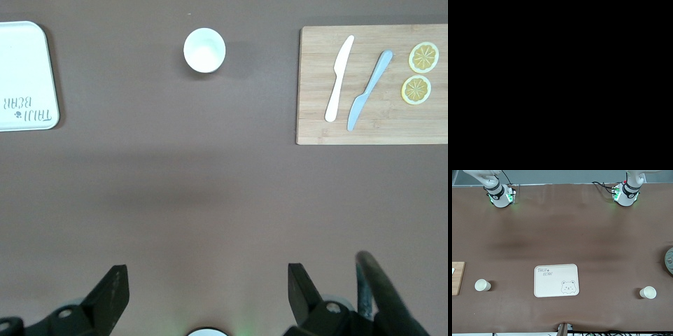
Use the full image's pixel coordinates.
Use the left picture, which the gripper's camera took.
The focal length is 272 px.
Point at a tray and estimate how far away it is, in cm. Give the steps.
Location: (24, 77)
Edge pixels: (30, 22), (30, 130)
Size in pixels = 130 - 22 = 108 px
Actual size ~ 22.6 cm
Depth = focal length * actual size / size in pixels = 272 * 22.6 / 108 = 56.9 cm
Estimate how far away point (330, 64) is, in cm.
55.1
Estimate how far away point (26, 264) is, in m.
0.673
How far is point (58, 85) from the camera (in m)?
0.586
